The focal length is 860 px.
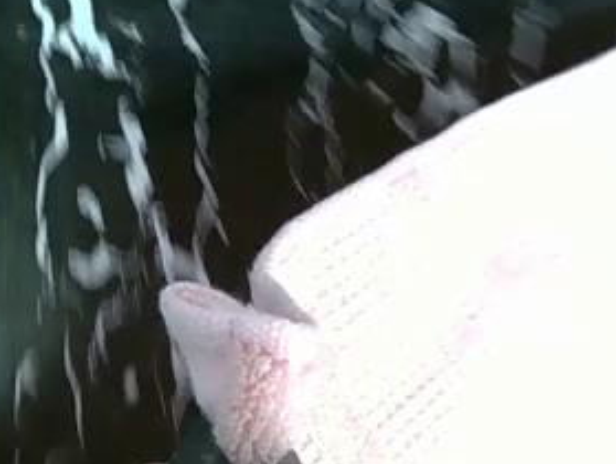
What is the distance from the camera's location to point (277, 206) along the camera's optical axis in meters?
0.328

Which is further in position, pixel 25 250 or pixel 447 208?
pixel 25 250

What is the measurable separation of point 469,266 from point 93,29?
0.153m

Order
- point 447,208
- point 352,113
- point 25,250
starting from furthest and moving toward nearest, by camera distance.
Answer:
1. point 352,113
2. point 25,250
3. point 447,208

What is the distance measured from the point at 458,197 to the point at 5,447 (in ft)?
0.619

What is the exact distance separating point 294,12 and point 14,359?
0.531ft

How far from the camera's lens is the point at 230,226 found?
32.4 centimetres

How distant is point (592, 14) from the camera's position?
35.7 cm

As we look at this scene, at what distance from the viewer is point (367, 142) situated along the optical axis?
33.6cm

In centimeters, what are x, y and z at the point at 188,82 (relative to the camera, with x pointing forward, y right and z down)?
(31.3, -4.3, -5.3)

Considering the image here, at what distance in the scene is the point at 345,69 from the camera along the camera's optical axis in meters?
0.330

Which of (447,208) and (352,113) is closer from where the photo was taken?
(447,208)

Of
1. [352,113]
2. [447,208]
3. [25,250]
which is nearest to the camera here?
[447,208]

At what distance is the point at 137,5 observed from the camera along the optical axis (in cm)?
30.5

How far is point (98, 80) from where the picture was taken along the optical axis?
304 mm

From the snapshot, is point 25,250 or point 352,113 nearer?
point 25,250

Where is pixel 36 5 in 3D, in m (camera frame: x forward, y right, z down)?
(0.295, -0.092, -0.076)

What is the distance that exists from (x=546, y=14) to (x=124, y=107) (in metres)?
0.168

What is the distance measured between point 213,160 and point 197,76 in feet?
0.099

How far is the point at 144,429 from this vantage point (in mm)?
324

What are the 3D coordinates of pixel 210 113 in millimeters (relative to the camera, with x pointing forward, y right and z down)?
(317, -35, -42)

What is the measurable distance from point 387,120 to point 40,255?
139 mm

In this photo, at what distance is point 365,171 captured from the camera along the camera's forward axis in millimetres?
337
